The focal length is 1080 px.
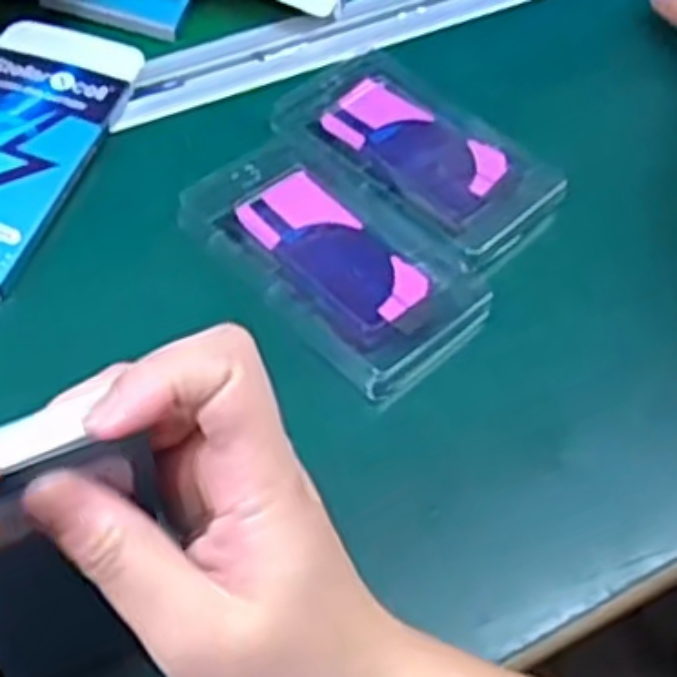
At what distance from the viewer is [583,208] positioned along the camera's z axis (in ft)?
1.690

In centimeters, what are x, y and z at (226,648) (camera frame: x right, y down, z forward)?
(-2.9, 8.0, 28.6)

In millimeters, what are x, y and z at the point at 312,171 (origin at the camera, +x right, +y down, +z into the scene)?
(-12, -79, 512)

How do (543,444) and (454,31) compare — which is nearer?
(543,444)

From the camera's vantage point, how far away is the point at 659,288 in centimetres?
49.2

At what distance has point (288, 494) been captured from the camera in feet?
0.952

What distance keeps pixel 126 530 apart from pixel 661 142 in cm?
36.4

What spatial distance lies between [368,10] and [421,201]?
169mm

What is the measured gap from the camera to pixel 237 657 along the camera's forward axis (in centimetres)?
28.7

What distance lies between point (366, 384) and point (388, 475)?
0.127 ft

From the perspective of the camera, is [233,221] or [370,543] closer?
[370,543]

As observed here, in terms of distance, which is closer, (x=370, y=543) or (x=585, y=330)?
(x=370, y=543)

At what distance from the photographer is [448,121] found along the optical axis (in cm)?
54.1

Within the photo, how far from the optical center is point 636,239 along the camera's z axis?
0.506 meters

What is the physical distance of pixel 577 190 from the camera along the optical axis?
52.0 centimetres

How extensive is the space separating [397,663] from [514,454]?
149mm

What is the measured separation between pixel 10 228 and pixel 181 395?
220 millimetres

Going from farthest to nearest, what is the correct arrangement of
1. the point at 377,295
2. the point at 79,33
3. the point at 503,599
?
the point at 79,33, the point at 377,295, the point at 503,599

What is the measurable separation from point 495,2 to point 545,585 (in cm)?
33.1

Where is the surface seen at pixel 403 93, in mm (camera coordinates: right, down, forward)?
(33, -124, 546)

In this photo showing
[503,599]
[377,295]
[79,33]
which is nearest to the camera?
[503,599]

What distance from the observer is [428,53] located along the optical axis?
56.3 centimetres

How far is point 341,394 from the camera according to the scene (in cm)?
45.4
